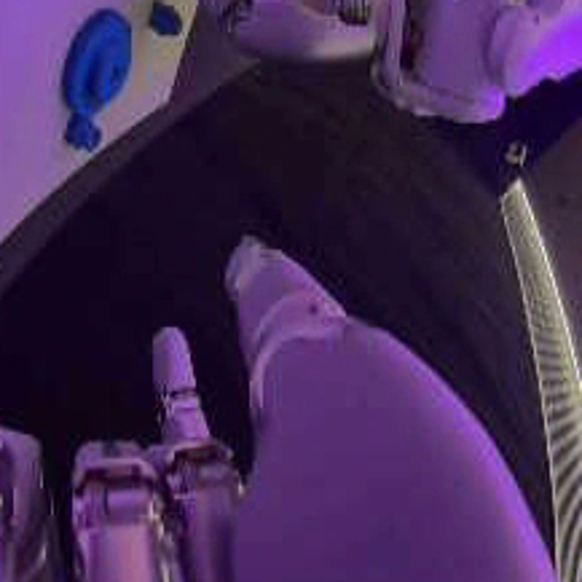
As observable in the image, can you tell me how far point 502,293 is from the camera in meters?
1.742

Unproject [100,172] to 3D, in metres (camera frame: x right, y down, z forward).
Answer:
(-0.185, -0.102, 0.333)

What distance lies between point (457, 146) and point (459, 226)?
95.3 centimetres

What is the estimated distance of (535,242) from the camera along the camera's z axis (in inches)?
78.55

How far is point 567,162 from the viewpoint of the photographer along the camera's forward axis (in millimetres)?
1986

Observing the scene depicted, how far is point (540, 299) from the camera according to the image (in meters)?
1.754

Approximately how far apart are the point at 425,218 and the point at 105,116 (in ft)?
4.864

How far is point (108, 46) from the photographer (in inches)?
8.17

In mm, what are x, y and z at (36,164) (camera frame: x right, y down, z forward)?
(-171, -80, 214)

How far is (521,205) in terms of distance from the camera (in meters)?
2.279

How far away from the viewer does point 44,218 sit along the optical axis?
26.9 centimetres

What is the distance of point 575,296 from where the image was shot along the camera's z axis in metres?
1.545

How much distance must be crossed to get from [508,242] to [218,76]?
2.284 m

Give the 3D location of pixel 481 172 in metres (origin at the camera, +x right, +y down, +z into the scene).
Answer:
(1.414, -0.772, 2.557)

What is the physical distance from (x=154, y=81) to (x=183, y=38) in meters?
0.048

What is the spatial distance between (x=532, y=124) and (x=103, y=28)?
2.826 m

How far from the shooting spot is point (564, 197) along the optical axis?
1905mm
